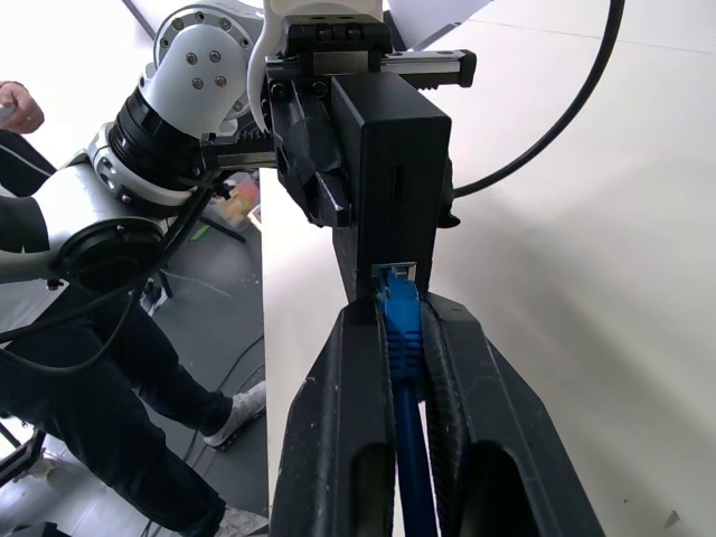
**Question:** The point at (157, 506) — depth?
**Answer:** ~89.2 cm

**Question:** What is the true 3D distance from the point at (97, 137) to the point at (427, 103)?
**Answer:** ~23.6 cm

**Question:** How far are the point at (157, 506) and the point at (679, 395) from each other?
**Answer:** ~99.8 cm

**Question:** What's the distance from my viewpoint to the point at (427, 103)?
**Answer:** ~9.3 cm

**Question:** In the actual world, the point at (420, 491) is how far from the point at (640, 472)?
**Answer:** ~13.0 cm

**Question:** How far is the point at (679, 395) from where the picture was taken?
**Answer:** ~16.4 cm

